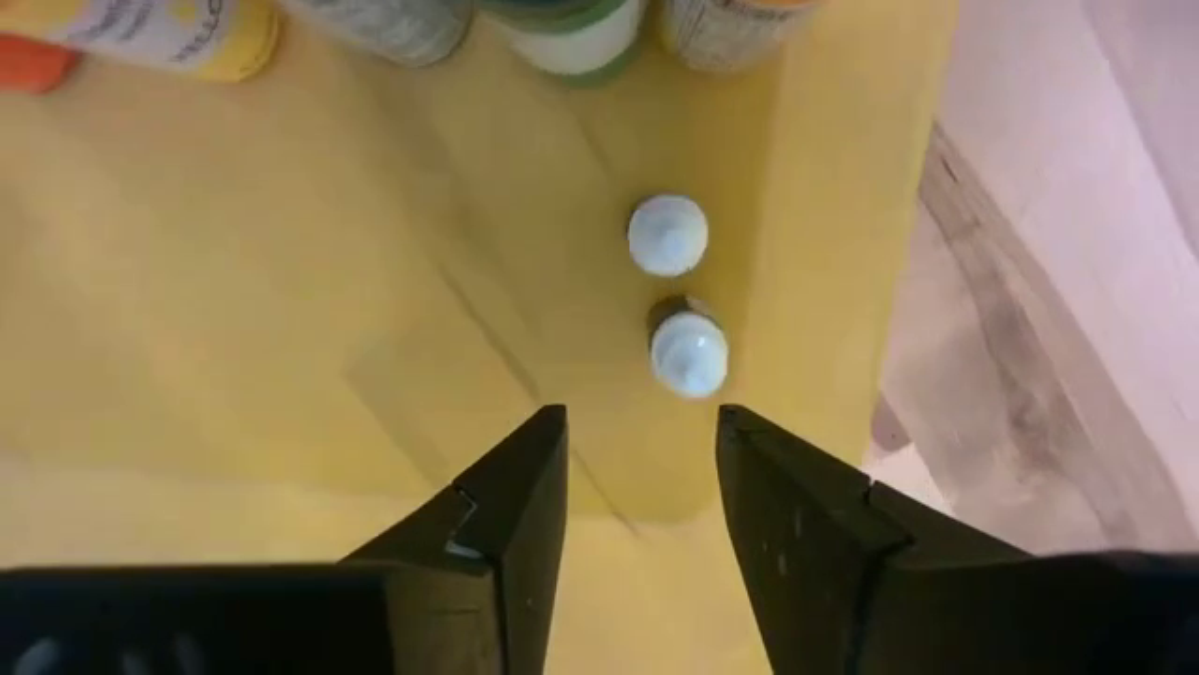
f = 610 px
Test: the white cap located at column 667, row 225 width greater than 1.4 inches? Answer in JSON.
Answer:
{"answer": false}
